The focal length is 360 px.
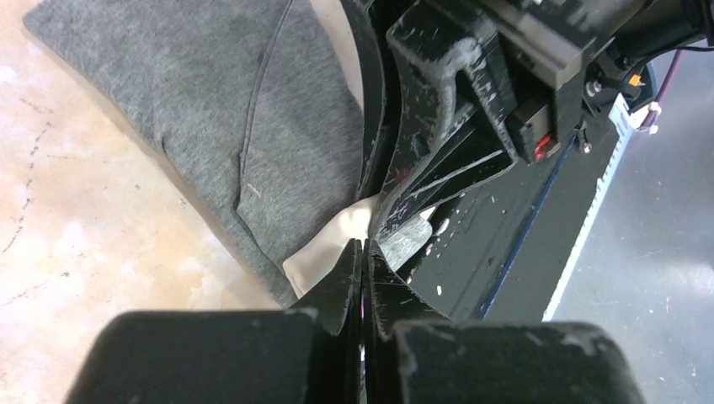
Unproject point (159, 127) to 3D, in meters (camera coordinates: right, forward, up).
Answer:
(-0.085, 0.150, 0.031)

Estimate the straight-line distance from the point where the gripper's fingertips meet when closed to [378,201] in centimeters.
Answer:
2.5

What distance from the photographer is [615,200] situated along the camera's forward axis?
0.338 metres

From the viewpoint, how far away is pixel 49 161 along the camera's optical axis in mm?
135

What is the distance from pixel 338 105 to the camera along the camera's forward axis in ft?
0.624

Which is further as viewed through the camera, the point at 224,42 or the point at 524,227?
the point at 524,227

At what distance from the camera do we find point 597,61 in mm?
325

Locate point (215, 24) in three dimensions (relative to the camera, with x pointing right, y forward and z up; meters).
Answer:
(-0.065, 0.160, 0.079)

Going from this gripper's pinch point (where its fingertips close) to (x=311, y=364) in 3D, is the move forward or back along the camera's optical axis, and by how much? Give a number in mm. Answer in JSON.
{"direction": "back", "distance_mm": 115}

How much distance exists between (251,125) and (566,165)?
10.13 inches

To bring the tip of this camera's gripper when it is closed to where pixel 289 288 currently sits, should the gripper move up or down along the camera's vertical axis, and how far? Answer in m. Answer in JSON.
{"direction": "down", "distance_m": 0.023}

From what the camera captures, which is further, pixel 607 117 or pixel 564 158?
pixel 607 117

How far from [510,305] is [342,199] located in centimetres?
15.2

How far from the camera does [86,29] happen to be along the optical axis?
139 millimetres

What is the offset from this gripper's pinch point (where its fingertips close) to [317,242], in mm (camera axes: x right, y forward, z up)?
(-22, 26, 0)

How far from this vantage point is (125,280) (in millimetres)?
144

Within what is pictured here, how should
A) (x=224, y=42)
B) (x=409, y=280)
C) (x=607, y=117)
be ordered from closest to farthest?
(x=224, y=42) → (x=409, y=280) → (x=607, y=117)

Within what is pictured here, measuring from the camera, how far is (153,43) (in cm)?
14.8

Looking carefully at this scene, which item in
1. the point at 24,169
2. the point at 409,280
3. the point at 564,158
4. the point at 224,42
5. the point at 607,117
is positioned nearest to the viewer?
the point at 24,169

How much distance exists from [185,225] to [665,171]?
0.483 meters

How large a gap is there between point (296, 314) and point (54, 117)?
0.514 feet

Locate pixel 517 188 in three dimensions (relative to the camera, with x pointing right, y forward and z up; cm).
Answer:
(11.5, 27.1, 1.0)

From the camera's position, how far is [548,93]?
11.6 cm

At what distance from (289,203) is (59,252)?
3.54 inches

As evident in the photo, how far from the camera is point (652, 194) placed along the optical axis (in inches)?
14.98

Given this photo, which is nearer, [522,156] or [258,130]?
[522,156]

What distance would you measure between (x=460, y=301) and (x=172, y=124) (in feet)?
0.628
